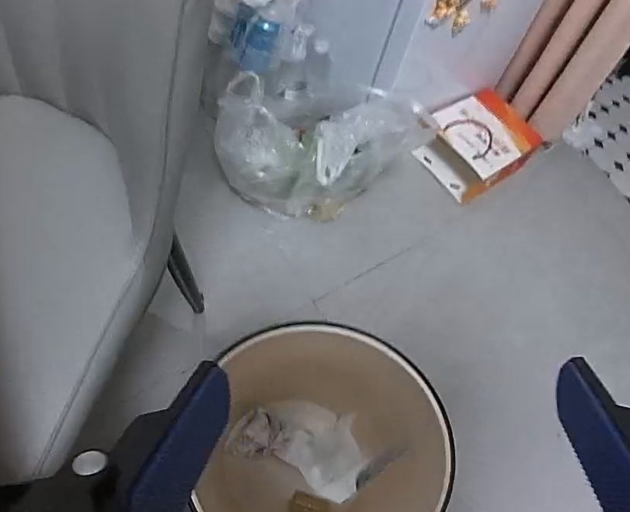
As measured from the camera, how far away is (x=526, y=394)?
876mm

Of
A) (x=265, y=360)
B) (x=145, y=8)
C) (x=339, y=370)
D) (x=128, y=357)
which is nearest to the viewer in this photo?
(x=145, y=8)

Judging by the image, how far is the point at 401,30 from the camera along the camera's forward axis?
2.571 feet

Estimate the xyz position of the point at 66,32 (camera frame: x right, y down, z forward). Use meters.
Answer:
(-0.270, -0.226, 0.413)

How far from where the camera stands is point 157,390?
2.591 feet

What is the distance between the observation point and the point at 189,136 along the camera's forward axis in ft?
1.177

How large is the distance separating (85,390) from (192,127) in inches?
9.40

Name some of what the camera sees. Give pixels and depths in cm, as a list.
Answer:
- small brown scrap [308, 505]: 55.6 cm
- grey upholstered chair [26, 113]: 48.1 cm
- orange-white box [481, 145]: 102.2 cm
- round waste bin [312, 362]: 50.5 cm

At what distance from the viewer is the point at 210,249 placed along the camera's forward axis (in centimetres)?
92.8

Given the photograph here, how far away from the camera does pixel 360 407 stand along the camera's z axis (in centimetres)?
55.4

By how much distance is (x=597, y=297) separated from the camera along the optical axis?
100.8 cm

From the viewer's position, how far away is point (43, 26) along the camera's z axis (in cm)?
41.7

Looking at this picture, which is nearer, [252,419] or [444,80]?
[252,419]

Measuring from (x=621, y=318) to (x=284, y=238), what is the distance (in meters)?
0.826

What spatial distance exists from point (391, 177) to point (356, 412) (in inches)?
25.44

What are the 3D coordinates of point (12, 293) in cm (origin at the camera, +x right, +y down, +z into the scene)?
(-28.7, 3.7, 38.3)

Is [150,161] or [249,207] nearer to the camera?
[150,161]

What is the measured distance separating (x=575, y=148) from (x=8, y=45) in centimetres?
140.4
